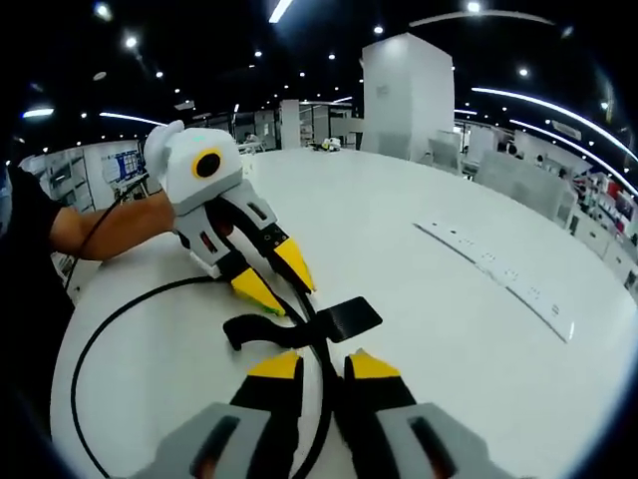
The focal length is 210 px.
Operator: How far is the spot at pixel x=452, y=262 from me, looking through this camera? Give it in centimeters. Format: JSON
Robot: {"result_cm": 22.4}
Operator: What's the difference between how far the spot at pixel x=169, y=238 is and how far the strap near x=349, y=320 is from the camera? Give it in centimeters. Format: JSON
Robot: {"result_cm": 14.3}
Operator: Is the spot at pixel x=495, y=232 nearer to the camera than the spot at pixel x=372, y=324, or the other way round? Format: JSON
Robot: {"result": "spot at pixel x=372, y=324"}
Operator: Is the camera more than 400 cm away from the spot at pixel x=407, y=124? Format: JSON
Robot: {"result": false}
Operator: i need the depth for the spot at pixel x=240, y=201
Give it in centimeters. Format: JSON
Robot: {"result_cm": 18.5}
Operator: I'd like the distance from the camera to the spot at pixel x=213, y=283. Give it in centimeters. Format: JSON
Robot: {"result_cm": 20.4}
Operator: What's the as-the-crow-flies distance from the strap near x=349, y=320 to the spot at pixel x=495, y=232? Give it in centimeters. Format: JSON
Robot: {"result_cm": 34.9}
